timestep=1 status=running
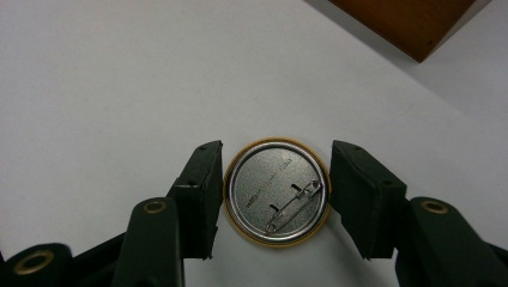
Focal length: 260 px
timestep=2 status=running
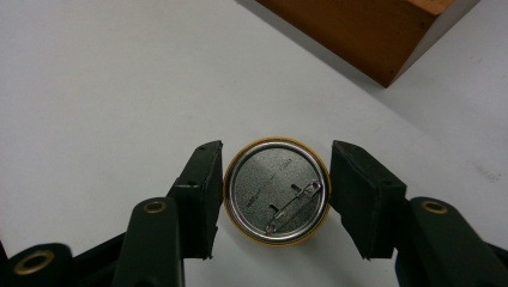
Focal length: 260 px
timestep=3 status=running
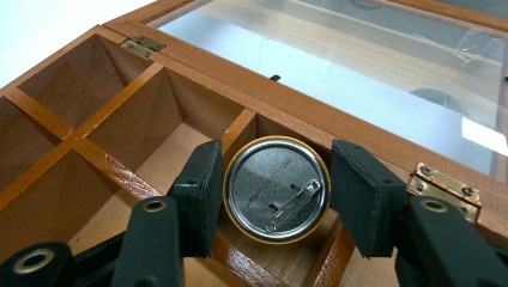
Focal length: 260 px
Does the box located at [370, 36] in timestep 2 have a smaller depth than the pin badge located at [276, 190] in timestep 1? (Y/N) N
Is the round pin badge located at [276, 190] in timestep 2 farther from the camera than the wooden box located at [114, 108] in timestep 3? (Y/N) N
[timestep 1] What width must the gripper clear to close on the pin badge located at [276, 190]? approximately 1.4 inches
